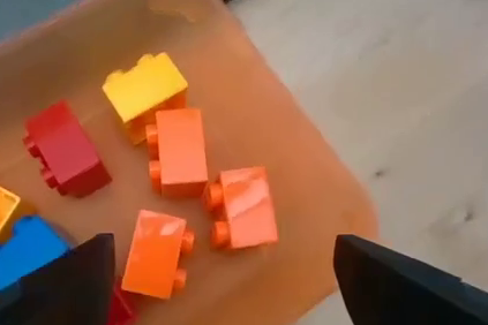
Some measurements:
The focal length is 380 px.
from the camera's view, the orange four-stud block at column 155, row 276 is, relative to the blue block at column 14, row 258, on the right.
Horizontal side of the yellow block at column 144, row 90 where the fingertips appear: right
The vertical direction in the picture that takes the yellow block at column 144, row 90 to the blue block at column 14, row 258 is down.
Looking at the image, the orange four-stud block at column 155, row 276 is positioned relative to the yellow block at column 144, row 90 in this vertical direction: down.
